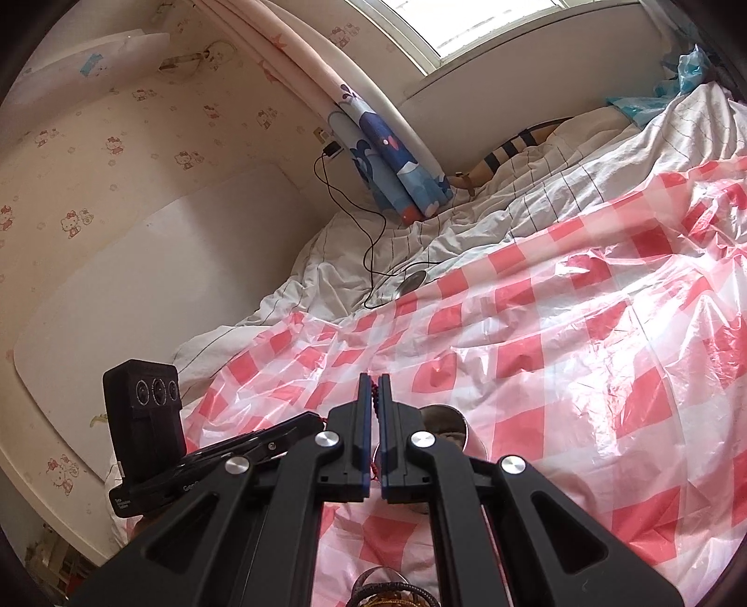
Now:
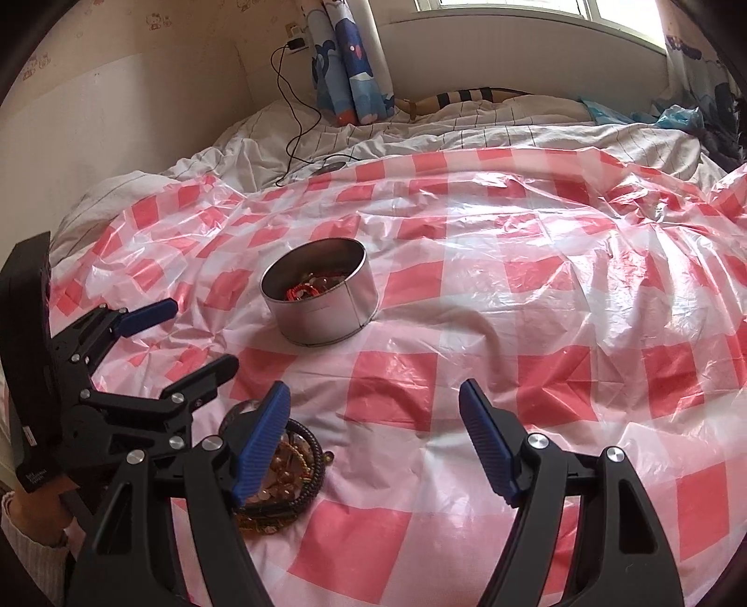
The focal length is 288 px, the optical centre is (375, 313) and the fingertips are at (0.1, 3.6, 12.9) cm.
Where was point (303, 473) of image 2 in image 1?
out of view
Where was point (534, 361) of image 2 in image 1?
[627, 513]
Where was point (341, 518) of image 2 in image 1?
out of view
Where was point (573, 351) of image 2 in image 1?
[664, 496]
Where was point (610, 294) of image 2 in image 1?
[707, 402]
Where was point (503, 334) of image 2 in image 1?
[600, 494]
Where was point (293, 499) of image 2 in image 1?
out of view
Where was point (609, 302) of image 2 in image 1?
[706, 414]
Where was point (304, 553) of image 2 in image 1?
out of view
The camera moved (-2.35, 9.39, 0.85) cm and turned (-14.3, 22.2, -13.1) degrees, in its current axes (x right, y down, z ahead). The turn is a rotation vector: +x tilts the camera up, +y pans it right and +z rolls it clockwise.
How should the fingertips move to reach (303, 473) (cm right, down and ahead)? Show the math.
Match in image 1: out of view, so can't triangulate
Estimated depth ≈ 15.2 cm
Right of the camera ≈ -4.4 cm
Down from the camera ≈ 9.8 cm
Offset = (right, down, depth) − fingertips = (-4.4, 9.8, 15.2) − (0.1, 3.6, 12.9) = (-4.5, 6.2, 2.3) cm
Between the fingers? no
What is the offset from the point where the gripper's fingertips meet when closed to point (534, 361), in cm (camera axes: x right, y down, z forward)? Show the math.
Match in image 1: (627, 513)
Lens distortion: too large to triangulate
Estimated depth ≈ 16.8 cm
Right of the camera ≈ 10.6 cm
Down from the camera ≈ 3.2 cm
Offset = (right, down, depth) − fingertips = (10.6, 3.2, 16.8) − (0.1, 3.6, 12.9) = (10.5, -0.4, 3.9) cm
Between the fingers? no
